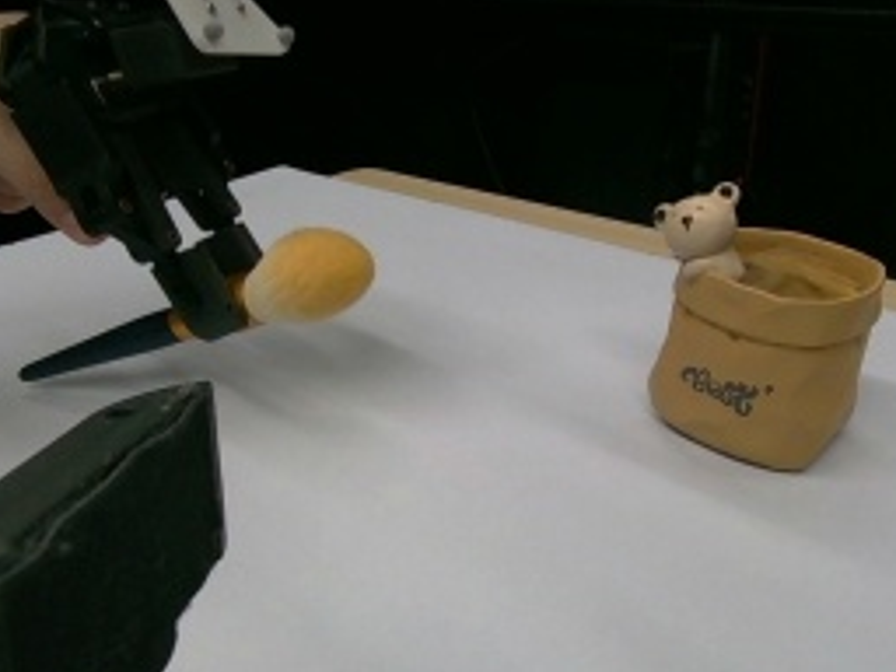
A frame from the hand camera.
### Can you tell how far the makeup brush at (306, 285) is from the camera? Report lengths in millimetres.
319 mm

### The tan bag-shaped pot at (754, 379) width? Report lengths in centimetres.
7.2 cm

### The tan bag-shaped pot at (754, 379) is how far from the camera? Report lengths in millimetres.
288 mm

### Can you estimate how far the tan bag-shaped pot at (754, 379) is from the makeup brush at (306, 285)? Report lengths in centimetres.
18.5 cm

